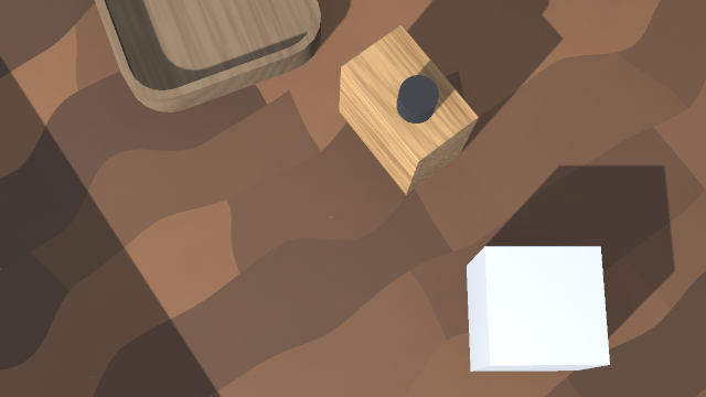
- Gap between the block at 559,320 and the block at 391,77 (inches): 2.0
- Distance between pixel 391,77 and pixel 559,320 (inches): 5.6
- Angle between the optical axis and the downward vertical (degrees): 14
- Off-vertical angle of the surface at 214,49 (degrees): 90
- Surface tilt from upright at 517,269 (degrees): 90
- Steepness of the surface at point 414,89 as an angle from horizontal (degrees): 0
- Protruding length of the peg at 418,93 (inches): 0.6
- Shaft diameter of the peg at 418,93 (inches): 0.8
